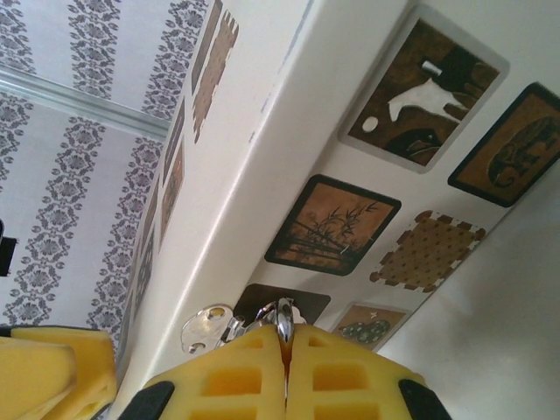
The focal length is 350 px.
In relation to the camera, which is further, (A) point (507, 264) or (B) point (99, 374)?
(B) point (99, 374)

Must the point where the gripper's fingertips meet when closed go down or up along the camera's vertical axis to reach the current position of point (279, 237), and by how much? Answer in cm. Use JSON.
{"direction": "up", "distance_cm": 2.9}

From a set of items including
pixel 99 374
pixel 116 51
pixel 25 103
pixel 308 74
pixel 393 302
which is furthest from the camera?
pixel 25 103

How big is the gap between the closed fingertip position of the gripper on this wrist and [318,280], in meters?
0.02

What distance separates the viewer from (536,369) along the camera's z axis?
88 mm

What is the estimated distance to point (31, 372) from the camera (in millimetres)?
117

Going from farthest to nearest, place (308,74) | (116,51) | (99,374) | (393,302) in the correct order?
(116,51)
(99,374)
(393,302)
(308,74)

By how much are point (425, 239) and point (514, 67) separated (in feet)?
0.16

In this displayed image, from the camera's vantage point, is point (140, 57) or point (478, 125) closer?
point (478, 125)

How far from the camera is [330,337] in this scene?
0.08m

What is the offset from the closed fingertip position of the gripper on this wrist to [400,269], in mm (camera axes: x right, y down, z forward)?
(37, -18, 13)

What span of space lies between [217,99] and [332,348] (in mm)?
81

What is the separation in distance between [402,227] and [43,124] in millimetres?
811

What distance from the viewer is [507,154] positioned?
0.292ft

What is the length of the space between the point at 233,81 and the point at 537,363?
11.1 centimetres

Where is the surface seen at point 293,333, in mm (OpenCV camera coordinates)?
(3, 29, 84)

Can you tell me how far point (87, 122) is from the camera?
73.4 cm

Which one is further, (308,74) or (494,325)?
(494,325)

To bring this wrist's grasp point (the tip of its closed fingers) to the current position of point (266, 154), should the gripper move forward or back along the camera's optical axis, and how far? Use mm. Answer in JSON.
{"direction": "back", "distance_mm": 20}

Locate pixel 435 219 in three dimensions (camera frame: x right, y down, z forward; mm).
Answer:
(44, 2, 97)

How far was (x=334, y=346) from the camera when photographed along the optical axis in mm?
77

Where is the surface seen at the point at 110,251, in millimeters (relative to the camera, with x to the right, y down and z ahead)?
(-350, 78, 706)

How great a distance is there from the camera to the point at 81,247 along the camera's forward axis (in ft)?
2.24

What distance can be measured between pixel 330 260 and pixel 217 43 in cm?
9.6

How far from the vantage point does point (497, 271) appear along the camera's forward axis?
0.338 feet

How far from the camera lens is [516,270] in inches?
3.87

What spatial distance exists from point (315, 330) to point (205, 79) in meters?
0.11
